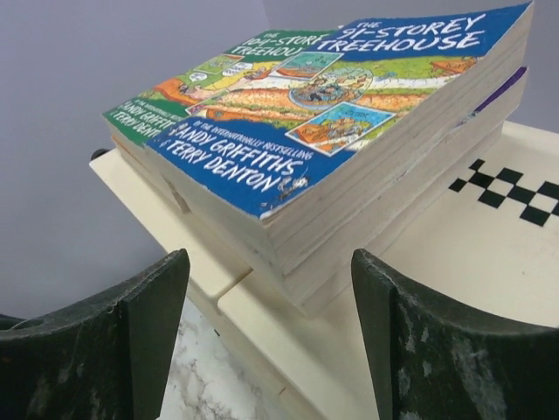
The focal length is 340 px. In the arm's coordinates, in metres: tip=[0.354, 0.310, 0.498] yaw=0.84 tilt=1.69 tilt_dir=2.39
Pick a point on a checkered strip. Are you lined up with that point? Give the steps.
Checkered strip: at (542, 201)
Spot straight below the gripper: (268, 257)
Error right in the image ≈ 0.155 m
Error up in the image ≈ 0.056 m
Image right, in the arm's axes = (cos(yaw), sin(yaw)) = (cos(0.84), sin(0.84)) = (0.667, 0.745)
Image up, in the arm's axes = (-sin(yaw), cos(yaw)) = (-0.745, 0.667)
Move = error right × image right + error up × image up = 0.155 × (0.667, 0.745) + 0.056 × (-0.745, 0.667) = (0.062, 0.153) m
New position = tip + move = (0.354, 0.310) + (0.062, 0.153) = (0.416, 0.463) m
Distance to move = √(0.062² + 0.153²) = 0.165 m
Lined up (within 0.02 m)? 0.165 ≥ 0.02, so no
